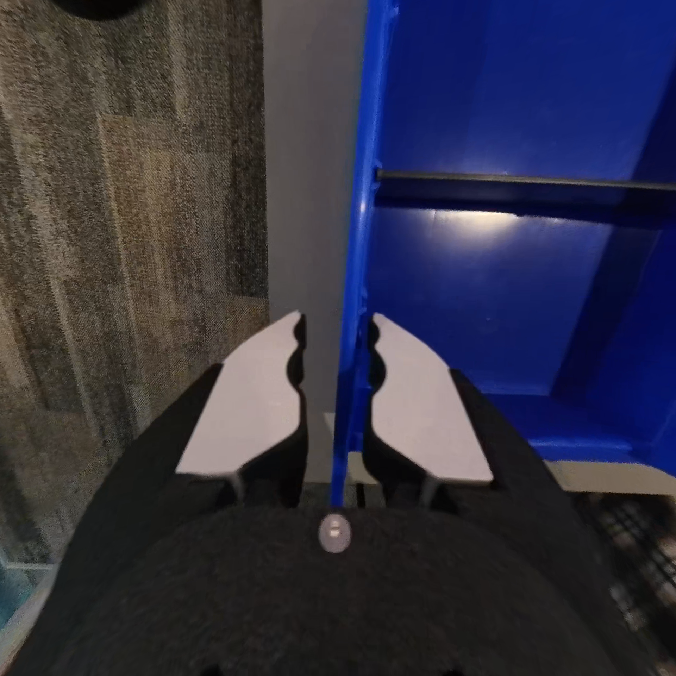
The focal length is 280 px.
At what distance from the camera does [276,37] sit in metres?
0.15

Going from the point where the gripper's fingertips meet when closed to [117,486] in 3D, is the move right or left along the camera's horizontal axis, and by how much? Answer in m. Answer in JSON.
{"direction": "left", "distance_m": 0.045}

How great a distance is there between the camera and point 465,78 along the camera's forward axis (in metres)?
0.15

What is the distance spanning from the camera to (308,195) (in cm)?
17.2

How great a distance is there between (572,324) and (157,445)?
0.818 ft

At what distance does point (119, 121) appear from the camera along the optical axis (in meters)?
0.78

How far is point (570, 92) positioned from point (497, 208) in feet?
0.21

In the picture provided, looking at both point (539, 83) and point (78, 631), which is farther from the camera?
point (539, 83)

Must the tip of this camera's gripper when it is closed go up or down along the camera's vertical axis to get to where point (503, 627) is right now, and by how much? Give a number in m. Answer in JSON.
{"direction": "down", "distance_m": 0.051}

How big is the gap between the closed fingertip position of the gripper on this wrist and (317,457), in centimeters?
15.1

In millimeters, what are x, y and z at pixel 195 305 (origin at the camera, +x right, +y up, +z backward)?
(-485, 112, -965)

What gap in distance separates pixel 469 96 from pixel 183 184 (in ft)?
3.02

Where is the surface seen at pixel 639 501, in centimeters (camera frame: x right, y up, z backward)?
(33.9, -18.3, -31.8)

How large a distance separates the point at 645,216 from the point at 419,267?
137 mm

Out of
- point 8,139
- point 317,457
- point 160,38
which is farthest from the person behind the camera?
point 8,139

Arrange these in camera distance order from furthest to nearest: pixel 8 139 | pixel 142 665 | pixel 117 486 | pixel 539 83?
pixel 8 139, pixel 539 83, pixel 117 486, pixel 142 665

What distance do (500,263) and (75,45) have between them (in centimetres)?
117.1

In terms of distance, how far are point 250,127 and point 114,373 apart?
96.8 centimetres

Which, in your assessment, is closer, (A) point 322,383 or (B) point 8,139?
(A) point 322,383

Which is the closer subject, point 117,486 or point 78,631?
point 78,631

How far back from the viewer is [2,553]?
1.44 m

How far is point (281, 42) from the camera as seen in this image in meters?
0.15

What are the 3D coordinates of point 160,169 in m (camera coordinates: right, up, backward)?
(-0.516, 0.488, -0.823)

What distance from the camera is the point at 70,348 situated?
1.02 meters

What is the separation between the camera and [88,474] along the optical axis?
1.25 meters

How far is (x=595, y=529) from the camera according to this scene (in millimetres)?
333

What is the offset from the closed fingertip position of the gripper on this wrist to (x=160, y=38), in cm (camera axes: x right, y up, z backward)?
(-45.0, 75.0, -57.7)
